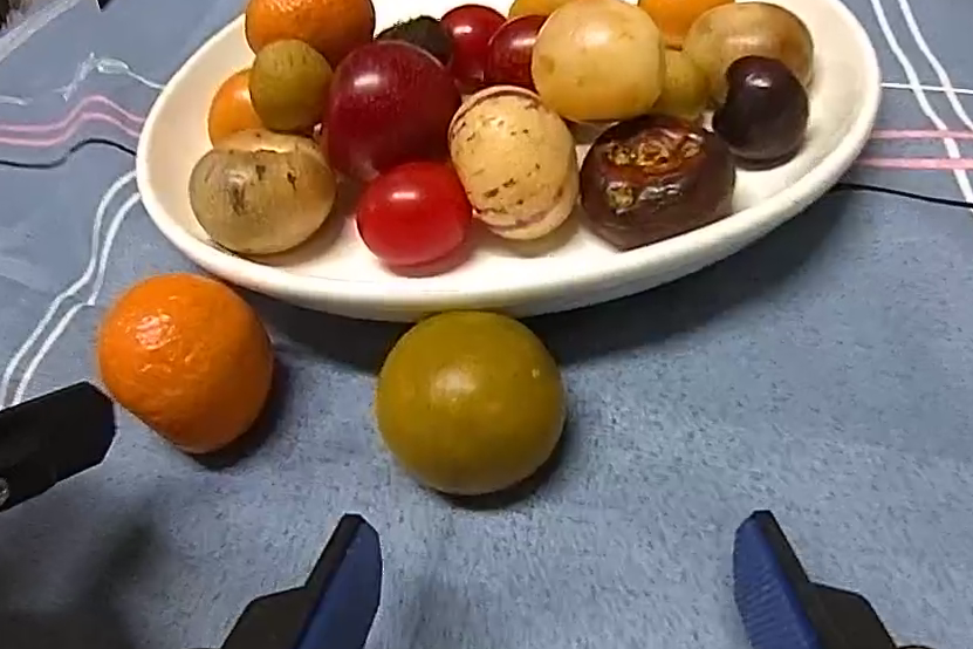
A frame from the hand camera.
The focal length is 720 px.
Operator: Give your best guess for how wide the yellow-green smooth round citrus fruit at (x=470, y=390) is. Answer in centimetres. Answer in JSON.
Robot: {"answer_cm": 3.9}
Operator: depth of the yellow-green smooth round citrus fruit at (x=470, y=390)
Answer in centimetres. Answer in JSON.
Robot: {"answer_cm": 13.6}
